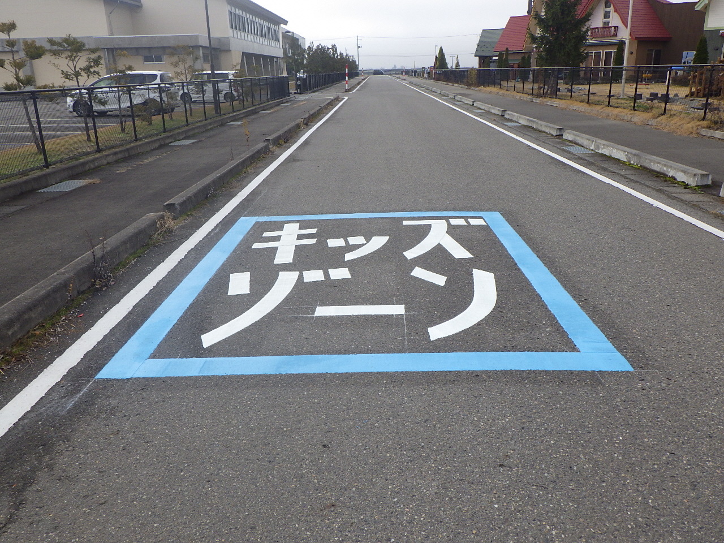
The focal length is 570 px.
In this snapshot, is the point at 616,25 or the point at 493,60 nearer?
the point at 616,25

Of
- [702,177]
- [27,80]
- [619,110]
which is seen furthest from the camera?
[619,110]

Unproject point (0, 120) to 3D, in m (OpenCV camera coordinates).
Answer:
(-5.57, -2.33, 8.84)

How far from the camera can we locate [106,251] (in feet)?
16.6

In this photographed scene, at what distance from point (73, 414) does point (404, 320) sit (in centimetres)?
206

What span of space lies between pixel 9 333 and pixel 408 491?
282 cm

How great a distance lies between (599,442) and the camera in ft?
8.68

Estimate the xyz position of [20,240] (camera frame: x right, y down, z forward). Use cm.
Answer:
(-356, -32, 598)

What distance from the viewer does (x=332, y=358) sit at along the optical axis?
3.46 metres

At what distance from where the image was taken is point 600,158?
1039cm

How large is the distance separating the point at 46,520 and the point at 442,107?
2355cm

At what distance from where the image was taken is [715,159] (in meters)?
9.93

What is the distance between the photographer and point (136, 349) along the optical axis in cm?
366

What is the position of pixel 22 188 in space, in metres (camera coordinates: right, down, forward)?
(-4.97, -1.22, 8.41)

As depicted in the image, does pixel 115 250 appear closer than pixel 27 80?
Yes

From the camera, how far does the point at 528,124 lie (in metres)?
16.2

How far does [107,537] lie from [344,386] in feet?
4.48

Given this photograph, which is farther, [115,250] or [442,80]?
[442,80]

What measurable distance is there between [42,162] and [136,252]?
551 cm

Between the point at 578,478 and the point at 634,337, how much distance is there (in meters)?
1.52

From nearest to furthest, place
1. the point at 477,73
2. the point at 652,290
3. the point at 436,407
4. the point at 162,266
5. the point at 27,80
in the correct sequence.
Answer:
1. the point at 436,407
2. the point at 652,290
3. the point at 162,266
4. the point at 27,80
5. the point at 477,73

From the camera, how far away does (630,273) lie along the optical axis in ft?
15.5

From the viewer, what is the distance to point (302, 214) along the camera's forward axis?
680 centimetres
